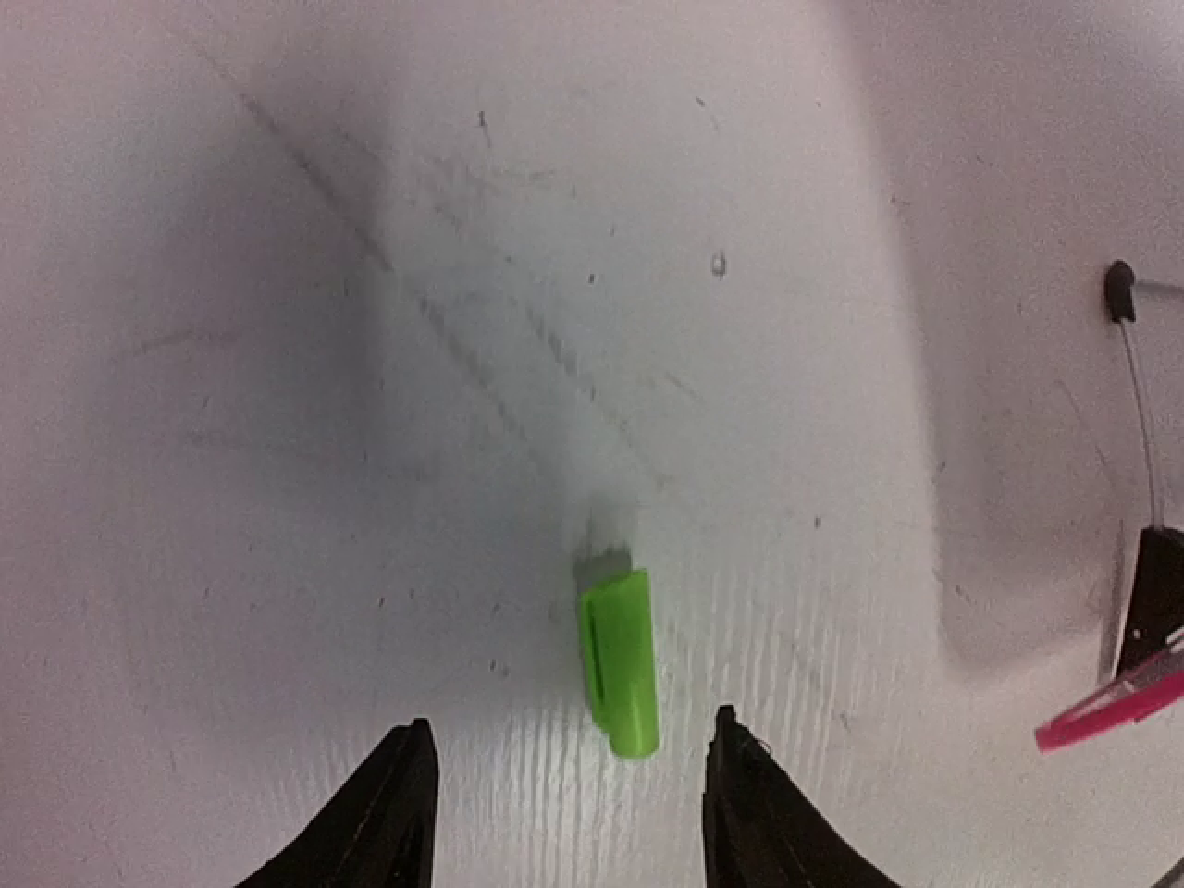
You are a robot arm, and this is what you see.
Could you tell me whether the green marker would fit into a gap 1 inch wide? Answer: yes
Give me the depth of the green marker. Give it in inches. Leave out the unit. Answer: 5.0
